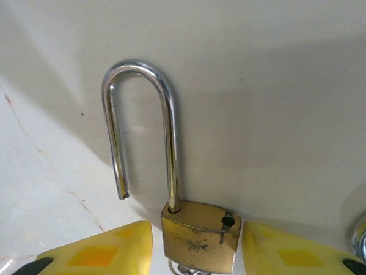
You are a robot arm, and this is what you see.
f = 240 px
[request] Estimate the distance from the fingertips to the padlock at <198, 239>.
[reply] about 0.7 cm
